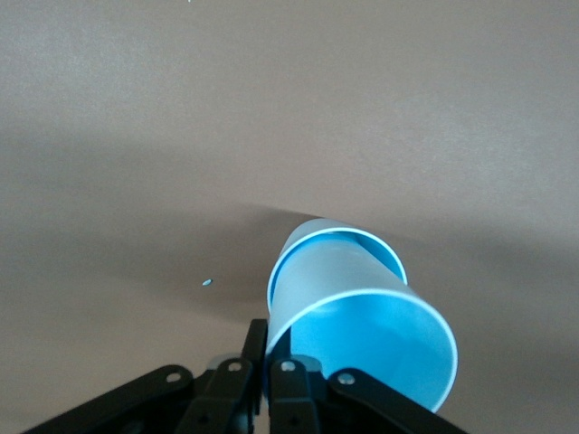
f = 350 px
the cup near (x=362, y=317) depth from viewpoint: 20.6 centimetres
